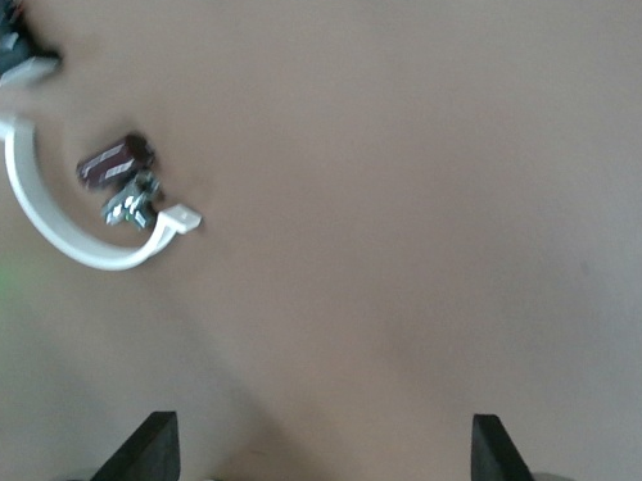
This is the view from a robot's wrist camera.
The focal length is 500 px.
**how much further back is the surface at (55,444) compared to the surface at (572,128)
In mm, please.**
348 mm

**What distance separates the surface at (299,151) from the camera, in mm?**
377 mm

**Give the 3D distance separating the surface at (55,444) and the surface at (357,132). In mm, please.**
582 mm

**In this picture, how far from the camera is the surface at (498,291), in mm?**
367 mm

